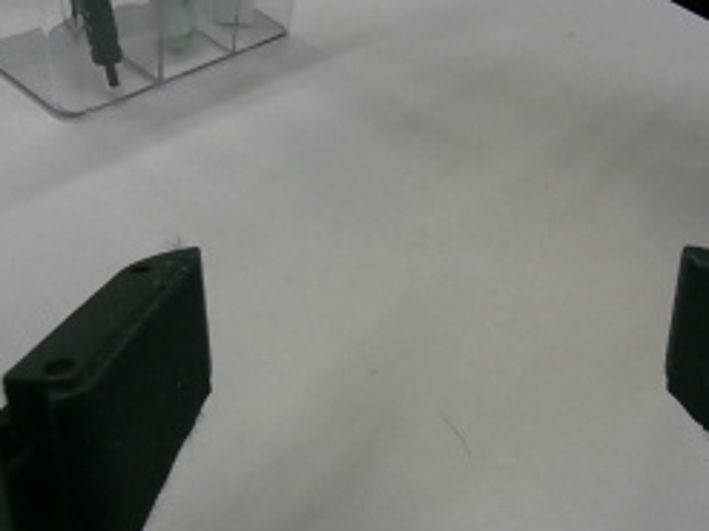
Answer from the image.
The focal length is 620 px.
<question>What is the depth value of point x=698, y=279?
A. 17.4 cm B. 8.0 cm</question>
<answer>B. 8.0 cm</answer>
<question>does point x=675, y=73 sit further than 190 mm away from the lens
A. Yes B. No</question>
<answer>A. Yes</answer>
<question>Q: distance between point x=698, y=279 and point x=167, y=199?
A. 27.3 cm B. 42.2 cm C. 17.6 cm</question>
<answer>C. 17.6 cm</answer>
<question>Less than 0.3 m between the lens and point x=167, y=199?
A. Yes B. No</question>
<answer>A. Yes</answer>
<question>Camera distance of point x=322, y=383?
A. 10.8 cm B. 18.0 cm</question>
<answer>B. 18.0 cm</answer>
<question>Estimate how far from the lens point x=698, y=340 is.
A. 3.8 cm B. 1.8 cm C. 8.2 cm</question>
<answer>C. 8.2 cm</answer>
